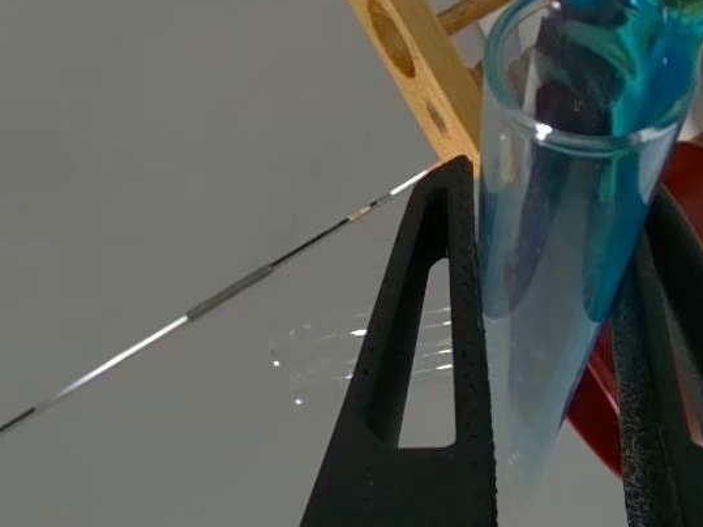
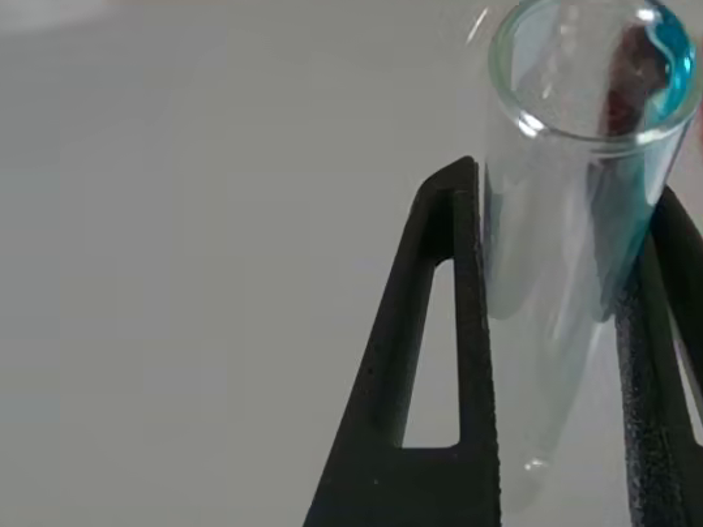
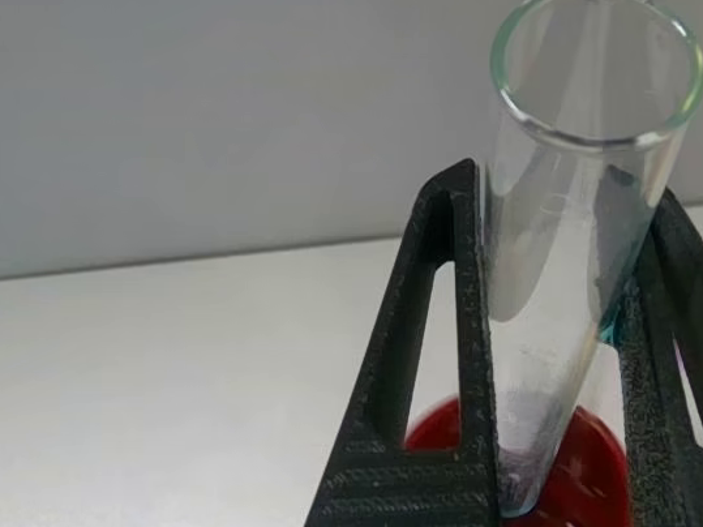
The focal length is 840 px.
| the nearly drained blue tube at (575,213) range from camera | 9.6 centimetres. |
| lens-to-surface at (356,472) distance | 8.1 centimetres. |
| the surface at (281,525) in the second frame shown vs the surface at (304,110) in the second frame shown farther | The surface at (281,525) in the second frame shown. |
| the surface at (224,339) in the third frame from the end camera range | 41.8 centimetres. |
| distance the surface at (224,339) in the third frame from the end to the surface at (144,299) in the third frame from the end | 4.2 centimetres. |
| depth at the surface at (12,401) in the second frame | 43.4 centimetres. |
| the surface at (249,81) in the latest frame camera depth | 38.1 centimetres. |
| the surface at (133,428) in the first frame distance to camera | 41.5 centimetres. |
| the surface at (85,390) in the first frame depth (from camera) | 41.1 centimetres. |
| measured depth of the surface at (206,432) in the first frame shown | 42.0 centimetres. |
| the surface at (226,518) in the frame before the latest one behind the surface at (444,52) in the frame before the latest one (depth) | 8.7 centimetres. |
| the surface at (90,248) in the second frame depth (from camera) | 40.9 centimetres. |
